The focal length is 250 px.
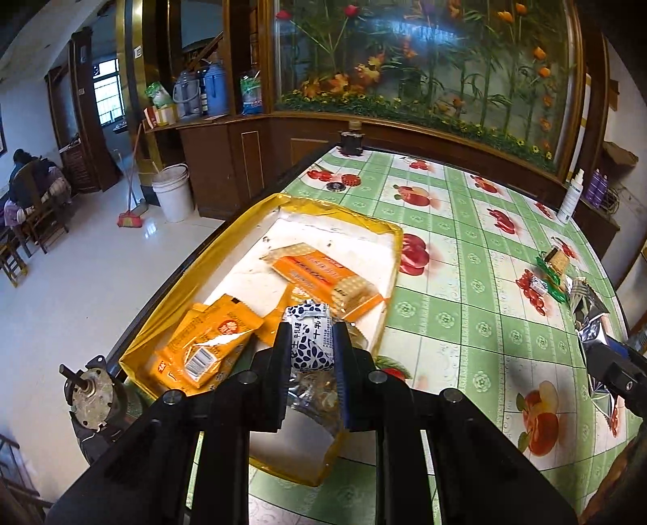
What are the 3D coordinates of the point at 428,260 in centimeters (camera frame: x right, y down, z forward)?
(15.8, -0.7, 31.1)

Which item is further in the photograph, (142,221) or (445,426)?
(142,221)

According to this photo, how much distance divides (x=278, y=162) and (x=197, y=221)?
79.1cm

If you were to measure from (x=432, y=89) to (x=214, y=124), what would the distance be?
1.234 meters

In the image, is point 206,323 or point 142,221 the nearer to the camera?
point 206,323

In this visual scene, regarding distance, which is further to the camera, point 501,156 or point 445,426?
point 501,156

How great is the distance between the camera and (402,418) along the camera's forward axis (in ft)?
0.187

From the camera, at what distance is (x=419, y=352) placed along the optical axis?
215 mm

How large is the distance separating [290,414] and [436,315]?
0.599 ft

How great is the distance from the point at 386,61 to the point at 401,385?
1.400 m

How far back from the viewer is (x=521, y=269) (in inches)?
11.59

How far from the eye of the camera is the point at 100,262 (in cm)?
143.2

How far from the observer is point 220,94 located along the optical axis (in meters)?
1.214

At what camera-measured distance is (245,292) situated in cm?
27.0

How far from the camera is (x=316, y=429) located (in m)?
0.165

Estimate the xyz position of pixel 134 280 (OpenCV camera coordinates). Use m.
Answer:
(-1.137, 0.096, 1.309)

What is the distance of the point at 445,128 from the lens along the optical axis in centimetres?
103.0

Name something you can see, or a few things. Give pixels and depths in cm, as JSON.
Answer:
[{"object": "orange packets", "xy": [210, 343], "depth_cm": 17.2}]
